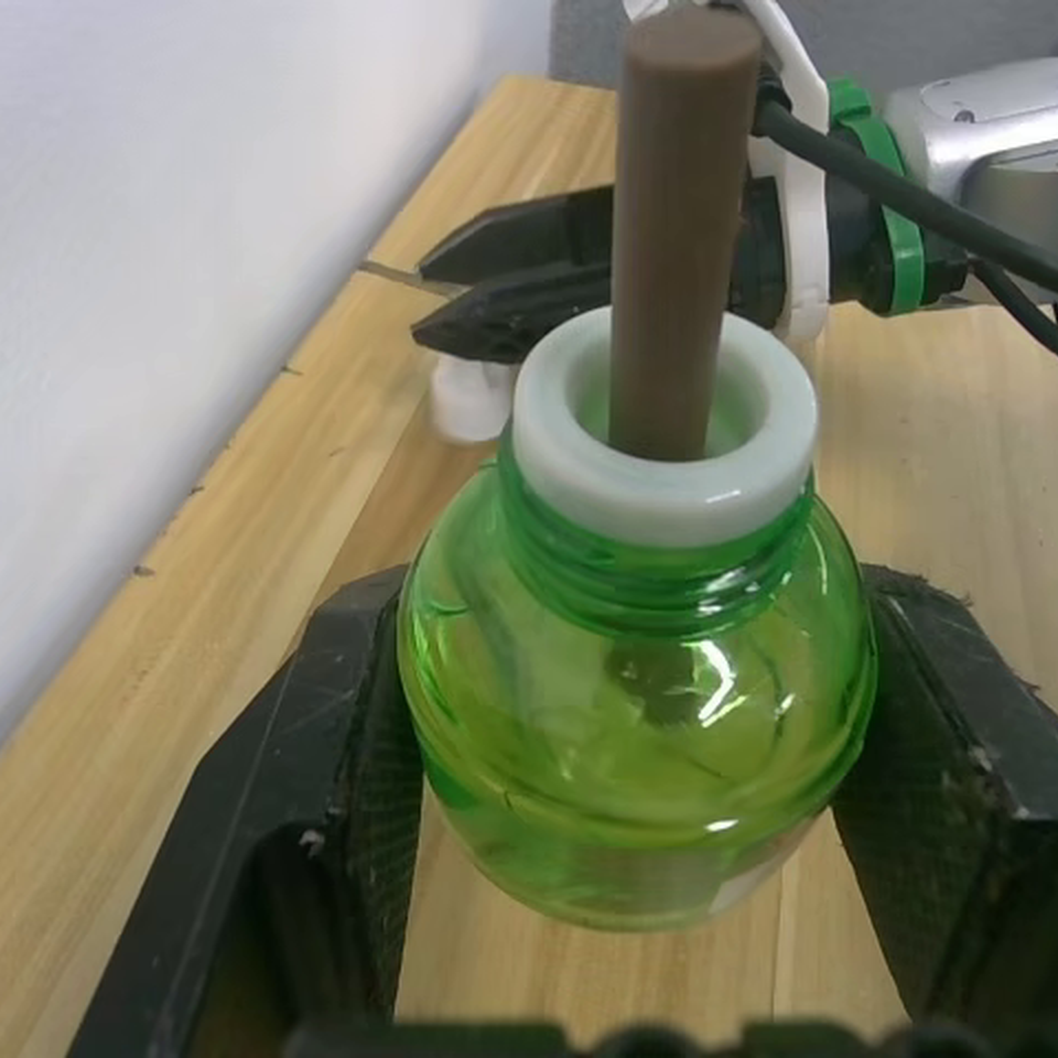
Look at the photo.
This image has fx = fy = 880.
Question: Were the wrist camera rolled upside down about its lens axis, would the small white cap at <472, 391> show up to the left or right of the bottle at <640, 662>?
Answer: right

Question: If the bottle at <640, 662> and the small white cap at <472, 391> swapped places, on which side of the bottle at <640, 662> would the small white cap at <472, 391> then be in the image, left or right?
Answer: right

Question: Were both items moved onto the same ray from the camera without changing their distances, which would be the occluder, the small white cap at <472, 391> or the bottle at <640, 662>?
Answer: the bottle

